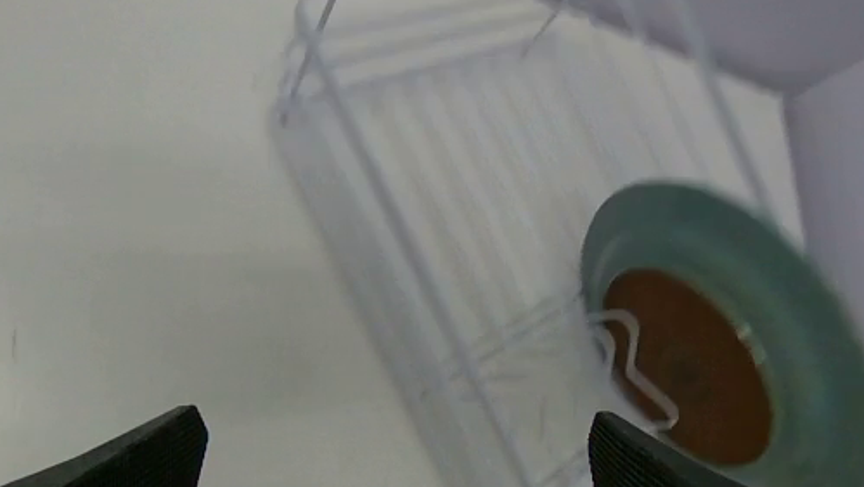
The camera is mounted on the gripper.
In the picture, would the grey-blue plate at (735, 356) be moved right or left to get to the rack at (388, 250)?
Left
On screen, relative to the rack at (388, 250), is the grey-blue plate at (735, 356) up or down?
Down
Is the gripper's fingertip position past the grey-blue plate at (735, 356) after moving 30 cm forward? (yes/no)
Yes
